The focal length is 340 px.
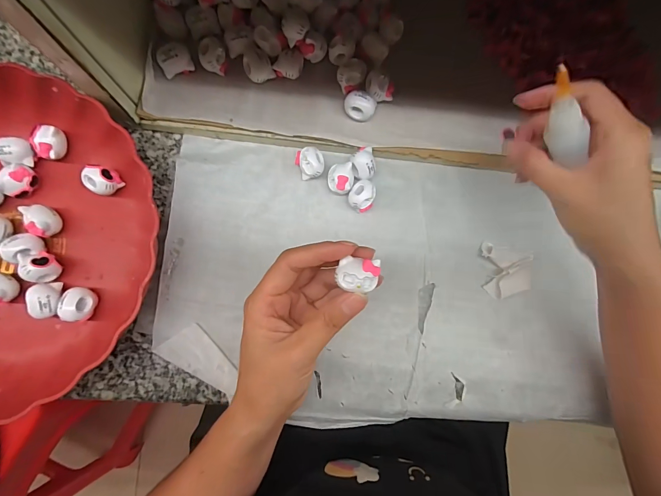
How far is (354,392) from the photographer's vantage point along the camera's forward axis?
10.84 inches

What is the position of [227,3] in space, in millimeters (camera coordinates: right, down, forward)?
(-83, -197, 273)

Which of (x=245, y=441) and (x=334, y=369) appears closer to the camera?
(x=245, y=441)

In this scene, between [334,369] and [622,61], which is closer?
[334,369]

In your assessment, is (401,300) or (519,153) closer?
(519,153)

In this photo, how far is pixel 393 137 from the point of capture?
289 millimetres

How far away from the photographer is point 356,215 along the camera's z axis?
29.3 centimetres

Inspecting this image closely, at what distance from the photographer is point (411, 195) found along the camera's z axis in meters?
0.297

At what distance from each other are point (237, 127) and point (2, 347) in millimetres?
249

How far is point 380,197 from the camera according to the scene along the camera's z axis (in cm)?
29.6

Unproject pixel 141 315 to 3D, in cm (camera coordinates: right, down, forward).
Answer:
(-15.0, 5.4, 27.0)

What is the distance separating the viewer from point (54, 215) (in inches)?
10.47

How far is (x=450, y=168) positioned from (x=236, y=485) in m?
0.299

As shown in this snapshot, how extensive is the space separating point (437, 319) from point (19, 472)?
665 mm

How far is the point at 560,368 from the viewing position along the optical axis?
0.292 meters

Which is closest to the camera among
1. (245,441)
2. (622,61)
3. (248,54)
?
(245,441)

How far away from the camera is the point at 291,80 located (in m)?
0.287

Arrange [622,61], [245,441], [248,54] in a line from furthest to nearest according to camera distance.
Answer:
[622,61], [248,54], [245,441]

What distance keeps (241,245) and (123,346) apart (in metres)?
0.121

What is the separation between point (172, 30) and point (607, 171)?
0.328 m

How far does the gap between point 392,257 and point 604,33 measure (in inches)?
10.37

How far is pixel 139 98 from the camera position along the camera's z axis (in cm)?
26.7

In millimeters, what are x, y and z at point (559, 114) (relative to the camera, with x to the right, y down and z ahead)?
(133, -78, 196)
